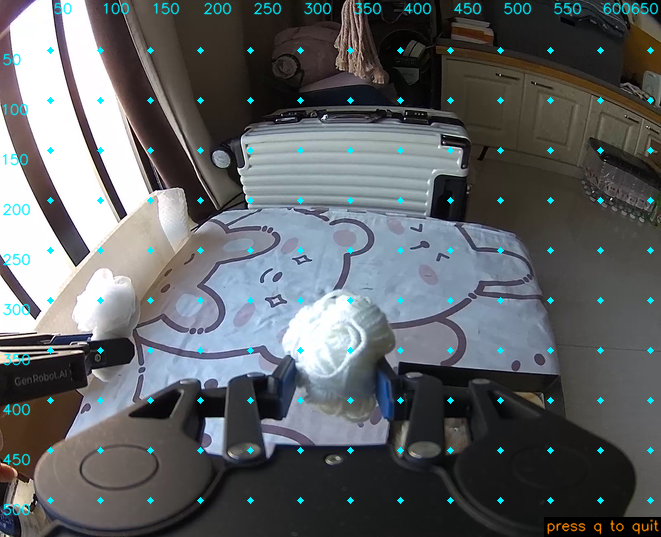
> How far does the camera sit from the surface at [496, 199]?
Around 980 mm.
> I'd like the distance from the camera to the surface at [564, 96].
That's 861 mm.
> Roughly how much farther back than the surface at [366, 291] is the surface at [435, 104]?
The surface at [435, 104] sits 637 mm further back.
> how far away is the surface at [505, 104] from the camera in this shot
Its depth is about 1012 mm.
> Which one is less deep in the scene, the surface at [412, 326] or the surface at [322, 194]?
The surface at [412, 326], I think.
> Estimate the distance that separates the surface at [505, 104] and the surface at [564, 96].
310 mm
